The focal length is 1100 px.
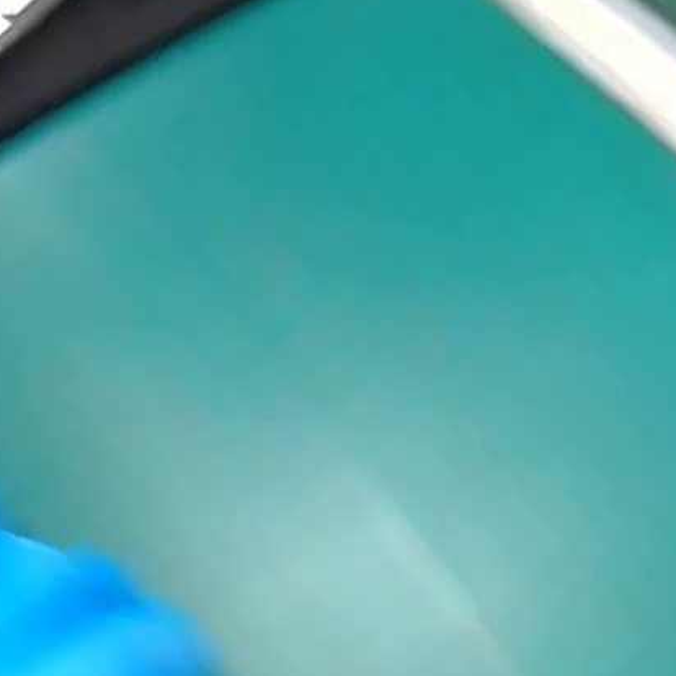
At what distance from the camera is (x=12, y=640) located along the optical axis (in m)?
0.276

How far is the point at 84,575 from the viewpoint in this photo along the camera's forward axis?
295 mm

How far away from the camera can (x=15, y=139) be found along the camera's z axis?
18.43 inches

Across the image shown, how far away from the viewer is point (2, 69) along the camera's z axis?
468 mm

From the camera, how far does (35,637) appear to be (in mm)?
278

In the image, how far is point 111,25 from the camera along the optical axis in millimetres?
480

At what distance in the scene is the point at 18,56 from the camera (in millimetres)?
473
